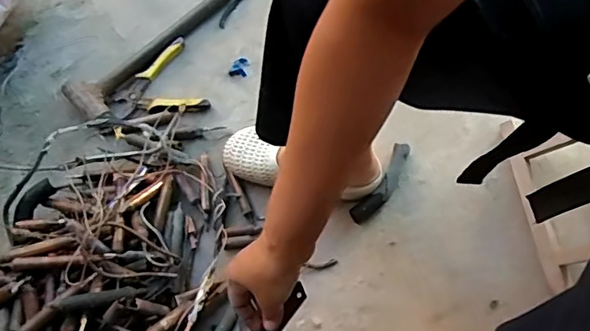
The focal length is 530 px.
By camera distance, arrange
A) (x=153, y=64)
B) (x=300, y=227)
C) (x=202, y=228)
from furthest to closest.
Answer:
(x=153, y=64) > (x=202, y=228) > (x=300, y=227)

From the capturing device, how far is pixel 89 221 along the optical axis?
74.3 centimetres

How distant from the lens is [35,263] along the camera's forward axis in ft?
2.390

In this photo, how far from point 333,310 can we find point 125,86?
51.3 cm

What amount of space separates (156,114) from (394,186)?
1.357 ft

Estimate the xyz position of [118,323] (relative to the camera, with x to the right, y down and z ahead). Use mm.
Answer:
(-242, 217, 722)

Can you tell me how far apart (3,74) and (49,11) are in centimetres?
15.1

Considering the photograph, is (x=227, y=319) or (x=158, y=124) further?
(x=158, y=124)

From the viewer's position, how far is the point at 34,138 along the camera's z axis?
34.73 inches

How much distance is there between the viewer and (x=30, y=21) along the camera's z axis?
3.277 feet

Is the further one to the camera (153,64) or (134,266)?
(153,64)

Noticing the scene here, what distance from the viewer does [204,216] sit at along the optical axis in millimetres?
847

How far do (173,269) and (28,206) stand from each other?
0.768 ft

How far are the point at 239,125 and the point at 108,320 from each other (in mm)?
377

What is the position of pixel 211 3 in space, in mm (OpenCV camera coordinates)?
(-152, -296, 968)

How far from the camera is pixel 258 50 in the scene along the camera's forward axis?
93.9 centimetres

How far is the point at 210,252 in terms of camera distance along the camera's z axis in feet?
2.704

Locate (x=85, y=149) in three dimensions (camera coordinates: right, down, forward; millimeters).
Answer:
(-319, -24, 807)

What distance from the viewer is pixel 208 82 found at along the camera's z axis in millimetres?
929

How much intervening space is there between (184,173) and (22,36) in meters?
0.410

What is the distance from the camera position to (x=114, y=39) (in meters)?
0.954

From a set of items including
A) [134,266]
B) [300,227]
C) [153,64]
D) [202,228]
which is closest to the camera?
[300,227]
